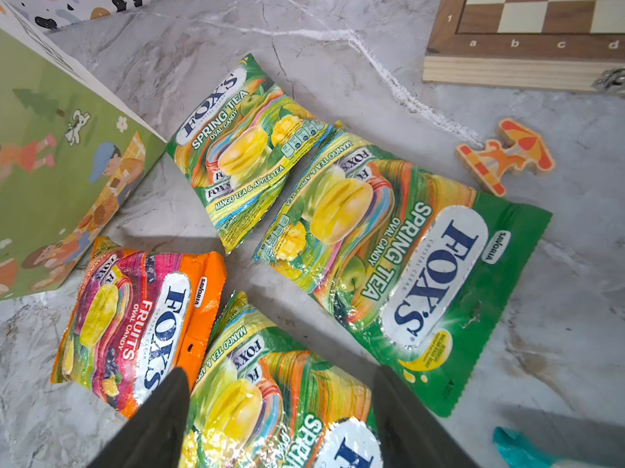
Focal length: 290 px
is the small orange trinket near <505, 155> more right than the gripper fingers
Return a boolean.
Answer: True
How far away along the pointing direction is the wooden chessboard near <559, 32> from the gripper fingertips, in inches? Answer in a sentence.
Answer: The forward distance from the fingertips along the gripper's axis to the wooden chessboard near <559, 32> is 6.3 inches.
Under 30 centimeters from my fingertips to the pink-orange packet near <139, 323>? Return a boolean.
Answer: True
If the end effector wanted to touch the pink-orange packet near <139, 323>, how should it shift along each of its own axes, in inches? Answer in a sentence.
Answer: Go 4.6 inches to the left, 3.7 inches down and 4.6 inches forward.
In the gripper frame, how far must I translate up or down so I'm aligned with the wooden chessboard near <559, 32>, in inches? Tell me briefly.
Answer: Shift 4.2 inches up.
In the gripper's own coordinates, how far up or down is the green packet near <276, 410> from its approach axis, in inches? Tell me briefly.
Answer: It's 3.8 inches down.
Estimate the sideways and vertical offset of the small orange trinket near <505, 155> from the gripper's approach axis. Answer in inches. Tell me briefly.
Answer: Move 6.3 inches to the right and 1.3 inches up.
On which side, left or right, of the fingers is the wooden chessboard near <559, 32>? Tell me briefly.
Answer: The wooden chessboard near <559, 32> lies to the gripper's right.
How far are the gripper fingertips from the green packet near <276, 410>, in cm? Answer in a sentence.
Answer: The gap between the jaw tips and the green packet near <276, 410> is about 10.9 centimeters.
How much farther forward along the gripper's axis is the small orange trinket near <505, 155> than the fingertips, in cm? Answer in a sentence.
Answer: The small orange trinket near <505, 155> lies ahead of the gripper tips, along the gripper axis, by 13.5 centimeters.
